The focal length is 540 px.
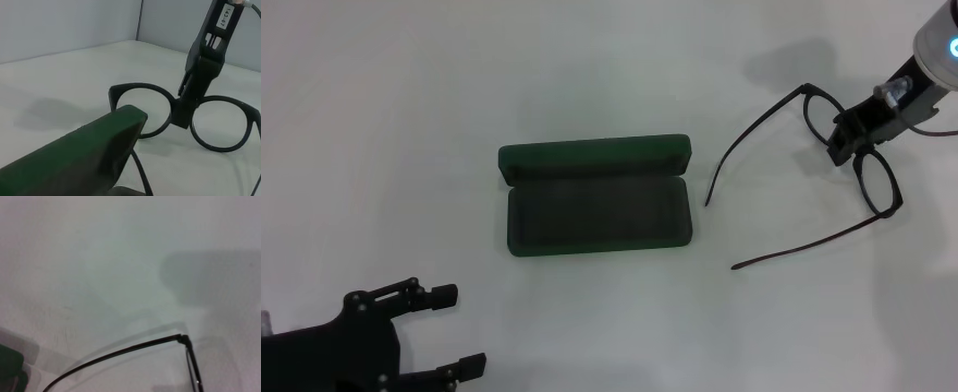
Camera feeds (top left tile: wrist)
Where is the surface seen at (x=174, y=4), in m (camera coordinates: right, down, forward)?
(0.076, -0.163, 0.957)

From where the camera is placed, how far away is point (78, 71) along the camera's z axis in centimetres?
73.9

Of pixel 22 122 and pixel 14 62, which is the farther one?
pixel 14 62

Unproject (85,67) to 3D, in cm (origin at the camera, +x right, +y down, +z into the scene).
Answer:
(-6.2, -4.2, 76.5)

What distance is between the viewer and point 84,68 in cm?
75.9

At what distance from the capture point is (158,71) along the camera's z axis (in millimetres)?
806

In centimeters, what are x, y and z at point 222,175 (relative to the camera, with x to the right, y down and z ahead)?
(8.2, 6.9, 48.0)

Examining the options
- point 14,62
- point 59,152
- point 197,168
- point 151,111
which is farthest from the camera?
point 14,62

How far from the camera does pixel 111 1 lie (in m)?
0.90

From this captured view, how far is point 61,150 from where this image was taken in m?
0.28

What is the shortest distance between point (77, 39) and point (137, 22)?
0.19 m

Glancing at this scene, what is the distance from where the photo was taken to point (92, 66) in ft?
2.55

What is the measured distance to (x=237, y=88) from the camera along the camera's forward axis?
0.78 m

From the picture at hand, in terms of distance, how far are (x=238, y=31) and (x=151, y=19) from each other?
16.1 centimetres

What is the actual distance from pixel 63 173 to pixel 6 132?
0.23m

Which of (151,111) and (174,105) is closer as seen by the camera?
(174,105)

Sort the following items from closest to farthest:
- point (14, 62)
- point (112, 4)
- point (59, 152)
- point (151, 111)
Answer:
point (59, 152) → point (151, 111) → point (14, 62) → point (112, 4)

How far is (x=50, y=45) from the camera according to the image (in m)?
0.78

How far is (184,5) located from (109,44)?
0.15 m

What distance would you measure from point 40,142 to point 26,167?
0.793ft

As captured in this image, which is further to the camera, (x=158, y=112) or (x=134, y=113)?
(x=158, y=112)

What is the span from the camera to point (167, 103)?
661 millimetres

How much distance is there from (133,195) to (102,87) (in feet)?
1.02
